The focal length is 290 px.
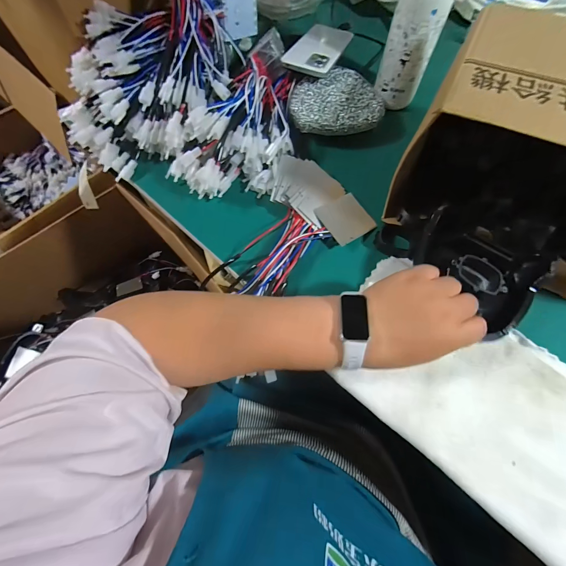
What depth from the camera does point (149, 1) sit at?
424 millimetres

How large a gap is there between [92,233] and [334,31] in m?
0.641

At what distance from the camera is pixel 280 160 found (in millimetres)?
377

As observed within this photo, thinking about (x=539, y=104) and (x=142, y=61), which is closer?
(x=539, y=104)

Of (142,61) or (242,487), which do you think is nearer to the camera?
(242,487)

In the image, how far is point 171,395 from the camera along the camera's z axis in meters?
0.240

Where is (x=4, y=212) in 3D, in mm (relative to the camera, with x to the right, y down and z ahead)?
(-1028, -260, 1063)

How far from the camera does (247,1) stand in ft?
1.315

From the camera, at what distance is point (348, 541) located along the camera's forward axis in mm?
246

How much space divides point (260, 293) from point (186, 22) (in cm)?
34.1

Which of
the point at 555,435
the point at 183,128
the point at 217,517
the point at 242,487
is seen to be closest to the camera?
the point at 217,517

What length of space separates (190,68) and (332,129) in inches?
7.72

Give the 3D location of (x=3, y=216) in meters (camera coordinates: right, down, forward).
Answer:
(-1.038, -0.247, 1.071)

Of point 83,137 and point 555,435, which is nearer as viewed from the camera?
point 555,435

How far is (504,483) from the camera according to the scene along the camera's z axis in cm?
26.6

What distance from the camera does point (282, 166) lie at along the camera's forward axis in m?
0.374

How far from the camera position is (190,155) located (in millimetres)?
356

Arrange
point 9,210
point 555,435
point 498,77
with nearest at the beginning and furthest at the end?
point 498,77
point 555,435
point 9,210

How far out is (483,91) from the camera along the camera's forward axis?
0.772 ft

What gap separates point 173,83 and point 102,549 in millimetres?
440

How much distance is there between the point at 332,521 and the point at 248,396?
0.673ft

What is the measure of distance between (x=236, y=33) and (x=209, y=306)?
0.409m

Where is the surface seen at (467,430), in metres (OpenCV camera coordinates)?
(0.180, 0.144, 0.281)
